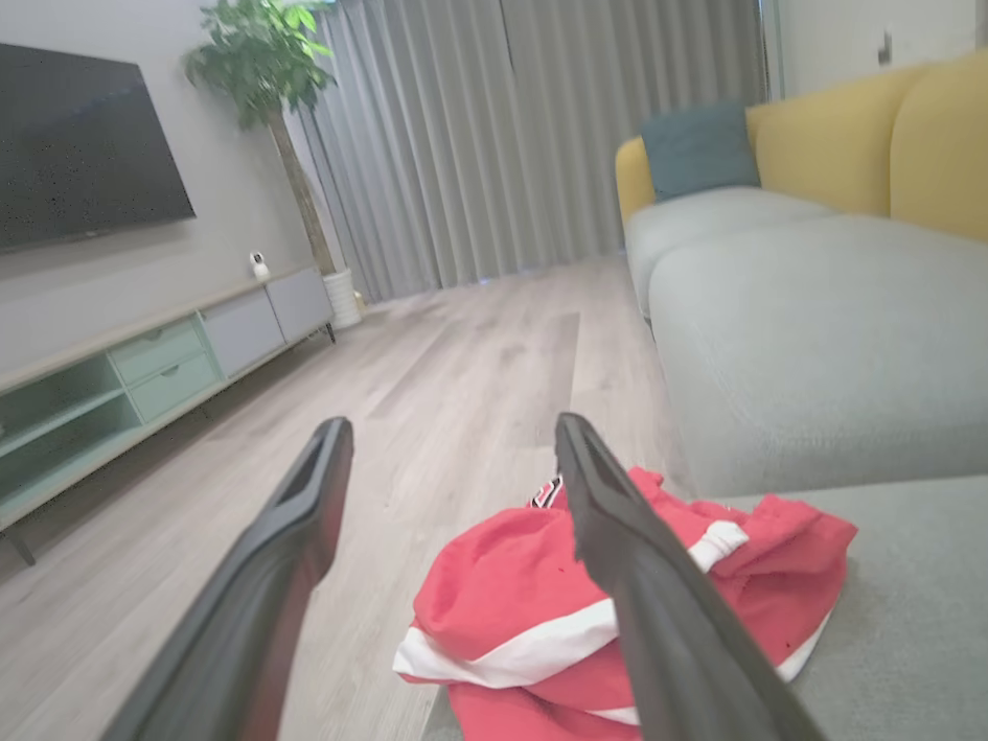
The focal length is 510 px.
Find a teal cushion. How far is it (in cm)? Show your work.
Pixel: (698, 148)
Endpoints: (650, 161), (748, 143)
Span in the image = sqrt((748 - 650)**2 + (161 - 143)**2) = 100 px
True span ~ 43.7 cm
Depth = focal length * true span / span in the image = 510 * 43.7 / 100 = 222.9 cm
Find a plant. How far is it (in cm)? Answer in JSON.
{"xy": [253, 63], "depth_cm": 277.6}
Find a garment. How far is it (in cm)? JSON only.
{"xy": [513, 632], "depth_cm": 29.6}
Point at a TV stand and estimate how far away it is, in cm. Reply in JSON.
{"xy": [81, 404], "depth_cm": 169.2}
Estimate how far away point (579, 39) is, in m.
3.114
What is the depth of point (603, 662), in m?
0.284
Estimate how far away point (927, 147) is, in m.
1.085
